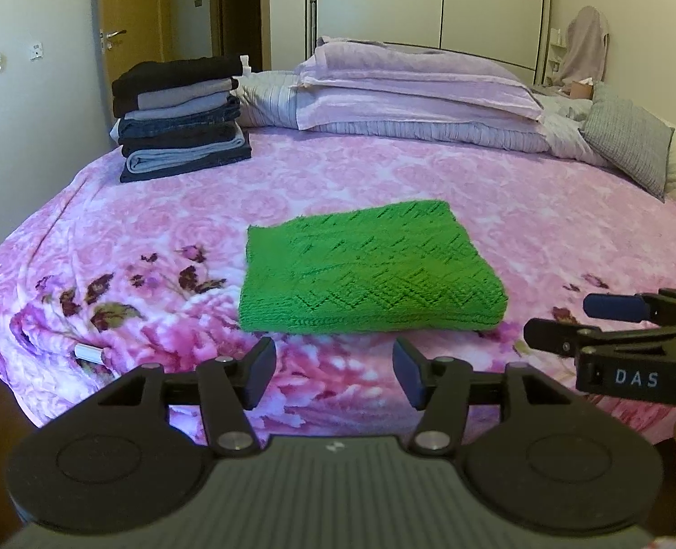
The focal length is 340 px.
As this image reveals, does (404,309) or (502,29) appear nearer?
(404,309)

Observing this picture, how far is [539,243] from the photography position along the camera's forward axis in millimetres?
531

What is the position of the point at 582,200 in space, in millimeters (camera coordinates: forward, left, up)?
(678, -629, 183)

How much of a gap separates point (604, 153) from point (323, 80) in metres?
0.98

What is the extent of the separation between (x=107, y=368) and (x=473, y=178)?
0.79 metres

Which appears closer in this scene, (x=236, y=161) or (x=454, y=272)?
(x=454, y=272)

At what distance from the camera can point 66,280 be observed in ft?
1.26

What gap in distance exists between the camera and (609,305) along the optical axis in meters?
0.23

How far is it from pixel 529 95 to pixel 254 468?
42.57 inches

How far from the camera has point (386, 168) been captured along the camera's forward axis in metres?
0.73

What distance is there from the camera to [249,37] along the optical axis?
199.9 centimetres

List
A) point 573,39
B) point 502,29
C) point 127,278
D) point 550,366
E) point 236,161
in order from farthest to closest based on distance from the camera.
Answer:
point 502,29, point 573,39, point 236,161, point 127,278, point 550,366

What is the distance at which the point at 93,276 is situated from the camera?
0.39 metres

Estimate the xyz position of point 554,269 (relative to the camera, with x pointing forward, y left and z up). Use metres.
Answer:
(0.474, -0.360, 0.006)

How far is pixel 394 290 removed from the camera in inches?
13.12

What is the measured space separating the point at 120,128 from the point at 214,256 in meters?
0.45

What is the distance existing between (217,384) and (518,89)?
3.457ft

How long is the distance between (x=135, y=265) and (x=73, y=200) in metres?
0.39

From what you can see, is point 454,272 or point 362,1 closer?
point 454,272

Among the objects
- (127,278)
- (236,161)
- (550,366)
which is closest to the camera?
(550,366)

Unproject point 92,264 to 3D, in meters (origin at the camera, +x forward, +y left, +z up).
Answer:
(0.413, 0.374, 0.012)

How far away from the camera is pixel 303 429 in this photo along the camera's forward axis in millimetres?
302

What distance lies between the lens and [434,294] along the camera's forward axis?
1.094 ft
